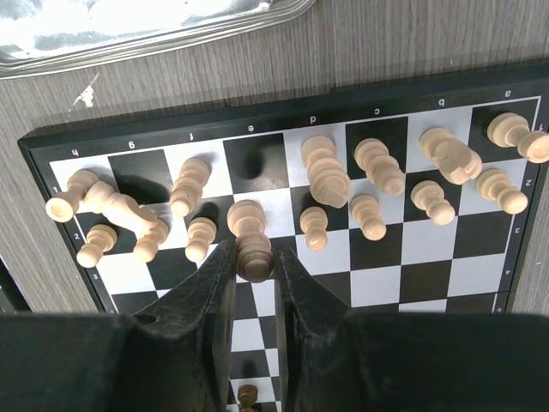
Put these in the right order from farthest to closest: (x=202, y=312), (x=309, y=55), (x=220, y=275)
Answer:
(x=309, y=55) → (x=220, y=275) → (x=202, y=312)

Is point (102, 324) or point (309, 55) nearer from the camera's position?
point (102, 324)

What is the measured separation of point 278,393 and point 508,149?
0.776ft

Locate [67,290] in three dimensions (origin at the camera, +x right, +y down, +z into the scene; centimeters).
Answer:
(-15.0, 6.1, 26.1)

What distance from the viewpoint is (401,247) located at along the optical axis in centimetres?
22.7

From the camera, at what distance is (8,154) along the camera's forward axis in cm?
21.0

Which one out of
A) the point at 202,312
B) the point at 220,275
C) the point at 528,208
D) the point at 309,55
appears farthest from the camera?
the point at 528,208

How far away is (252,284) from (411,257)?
3.95 inches

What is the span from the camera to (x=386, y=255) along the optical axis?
229mm

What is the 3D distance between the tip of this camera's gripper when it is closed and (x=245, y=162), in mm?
64

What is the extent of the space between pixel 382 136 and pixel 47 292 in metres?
0.25

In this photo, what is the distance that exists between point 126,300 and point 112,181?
3.51 inches

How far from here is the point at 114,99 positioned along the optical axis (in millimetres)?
196

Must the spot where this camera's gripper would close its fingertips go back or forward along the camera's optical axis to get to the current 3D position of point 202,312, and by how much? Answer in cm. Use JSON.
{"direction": "back", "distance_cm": 7.2}

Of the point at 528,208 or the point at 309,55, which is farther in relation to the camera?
the point at 528,208

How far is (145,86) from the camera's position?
19.3 cm

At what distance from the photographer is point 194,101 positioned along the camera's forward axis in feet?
0.65

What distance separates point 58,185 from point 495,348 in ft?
0.73

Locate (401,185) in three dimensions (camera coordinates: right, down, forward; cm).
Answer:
(5.4, -0.9, 15.9)

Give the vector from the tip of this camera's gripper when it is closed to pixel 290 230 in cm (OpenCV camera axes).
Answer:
(1.7, -0.3, 7.0)

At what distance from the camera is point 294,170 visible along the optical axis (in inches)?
7.89

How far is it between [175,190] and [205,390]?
0.12 m

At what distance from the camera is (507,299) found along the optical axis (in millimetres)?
250

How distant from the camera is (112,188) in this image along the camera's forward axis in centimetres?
19.9

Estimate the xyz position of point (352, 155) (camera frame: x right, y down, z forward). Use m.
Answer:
(0.041, -0.026, 0.196)

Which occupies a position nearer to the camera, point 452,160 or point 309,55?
point 452,160

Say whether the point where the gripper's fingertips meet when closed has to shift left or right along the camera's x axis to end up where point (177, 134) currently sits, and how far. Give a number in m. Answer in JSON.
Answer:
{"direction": "left", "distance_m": 0.042}
